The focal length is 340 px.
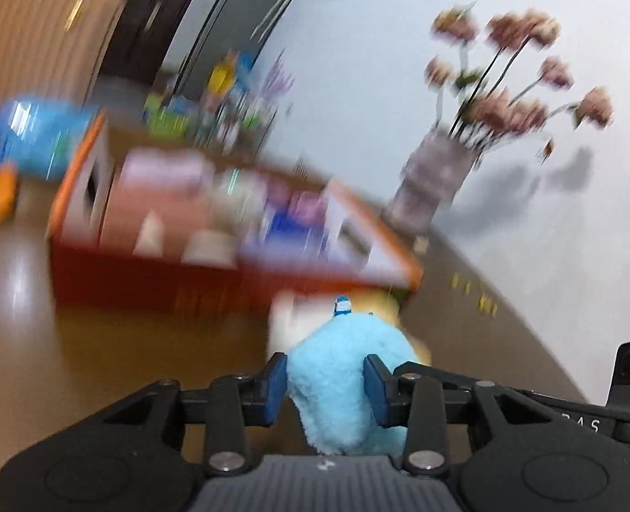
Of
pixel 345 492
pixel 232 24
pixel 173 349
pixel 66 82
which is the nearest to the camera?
pixel 345 492

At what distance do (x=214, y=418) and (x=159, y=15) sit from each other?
15.482 ft

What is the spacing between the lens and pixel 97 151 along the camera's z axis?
270 mm

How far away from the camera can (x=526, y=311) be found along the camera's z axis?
67.5cm

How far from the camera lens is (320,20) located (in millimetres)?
1798

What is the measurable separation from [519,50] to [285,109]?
164.2cm

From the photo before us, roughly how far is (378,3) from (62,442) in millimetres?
1881

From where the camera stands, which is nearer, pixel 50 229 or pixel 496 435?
pixel 496 435

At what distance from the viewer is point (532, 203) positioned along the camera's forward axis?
69.5 cm

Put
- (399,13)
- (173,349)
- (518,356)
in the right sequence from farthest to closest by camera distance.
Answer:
(399,13) > (518,356) > (173,349)

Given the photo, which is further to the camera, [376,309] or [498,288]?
[498,288]

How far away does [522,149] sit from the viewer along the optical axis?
726 mm

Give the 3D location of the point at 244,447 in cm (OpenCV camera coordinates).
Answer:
(-1.5, 4.0, 6.3)

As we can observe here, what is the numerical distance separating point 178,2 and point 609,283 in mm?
4750

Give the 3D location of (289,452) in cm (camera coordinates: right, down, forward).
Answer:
(-1.7, 12.4, 19.2)

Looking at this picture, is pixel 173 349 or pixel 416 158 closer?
pixel 173 349

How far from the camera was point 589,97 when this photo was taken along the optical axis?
0.448 m

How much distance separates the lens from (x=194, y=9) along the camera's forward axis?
3.256m

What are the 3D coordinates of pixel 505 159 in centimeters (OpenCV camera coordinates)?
(49.1, -26.0, 76.9)

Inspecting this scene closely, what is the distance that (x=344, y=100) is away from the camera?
1.447 meters

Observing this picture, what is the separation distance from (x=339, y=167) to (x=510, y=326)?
99.4 cm

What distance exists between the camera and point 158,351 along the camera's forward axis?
20.8 cm

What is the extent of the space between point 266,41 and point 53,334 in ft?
9.871
